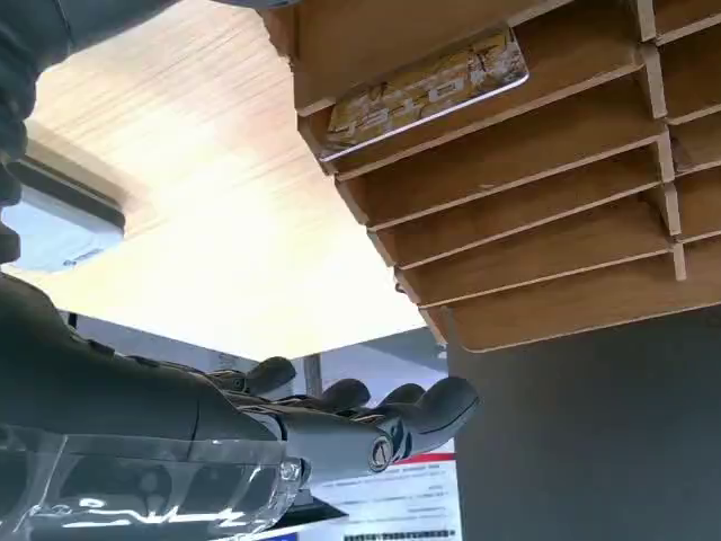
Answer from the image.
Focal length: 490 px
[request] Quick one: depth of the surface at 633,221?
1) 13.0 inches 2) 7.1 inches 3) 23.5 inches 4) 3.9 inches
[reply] 2) 7.1 inches
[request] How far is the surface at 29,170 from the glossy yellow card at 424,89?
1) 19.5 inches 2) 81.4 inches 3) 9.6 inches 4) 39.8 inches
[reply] 3) 9.6 inches
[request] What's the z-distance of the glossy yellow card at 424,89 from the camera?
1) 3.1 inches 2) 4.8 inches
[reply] 2) 4.8 inches
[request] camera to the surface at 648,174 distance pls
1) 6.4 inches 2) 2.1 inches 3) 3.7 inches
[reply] 1) 6.4 inches
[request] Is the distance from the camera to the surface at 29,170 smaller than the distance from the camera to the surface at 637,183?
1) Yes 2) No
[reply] 2) No
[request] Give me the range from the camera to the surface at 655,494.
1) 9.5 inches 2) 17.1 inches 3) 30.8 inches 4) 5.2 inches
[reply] 1) 9.5 inches
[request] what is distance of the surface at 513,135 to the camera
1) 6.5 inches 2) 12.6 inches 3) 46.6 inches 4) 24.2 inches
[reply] 1) 6.5 inches
